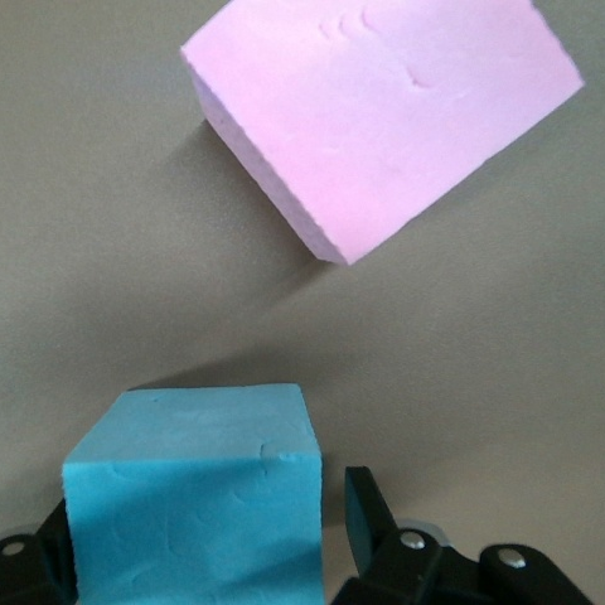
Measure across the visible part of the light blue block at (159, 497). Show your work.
Physical span ≈ 6.1 cm
Edges: (66, 499), (321, 494)
Span in the image = sqrt((321 - 66)^2 + (499 - 494)^2) = 255 px
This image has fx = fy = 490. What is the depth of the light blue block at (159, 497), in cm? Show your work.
Distance from the camera = focal length * physical span / span in the image = 490 * 6.1 / 255 = 11.7 cm
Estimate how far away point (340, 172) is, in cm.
10.2
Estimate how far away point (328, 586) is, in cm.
18.0
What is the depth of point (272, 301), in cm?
16.5
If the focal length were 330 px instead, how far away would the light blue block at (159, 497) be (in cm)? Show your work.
Distance from the camera = focal length * physical span / span in the image = 330 * 6.1 / 255 = 7.9 cm
